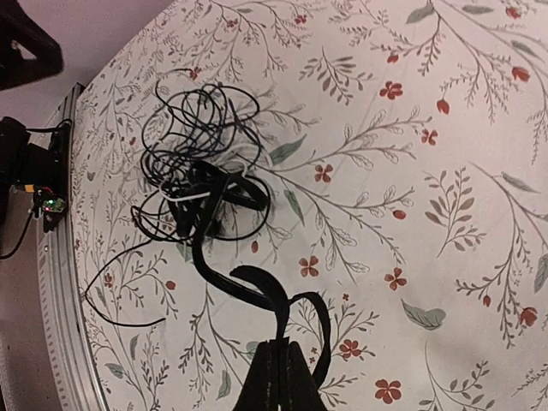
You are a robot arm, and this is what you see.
**In terms of distance to the camera, which is greater: pixel (170, 271) or pixel (260, 327)?**
pixel (170, 271)

**I want to know how far pixel (32, 163) is from the camera. Give it in inches.**
12.8

**Estimate how far from the lens pixel (408, 14) is. Give it in inches.**
7.8

**Tell me the distance from the viewpoint to pixel (139, 76). Give it in inches.**
13.6

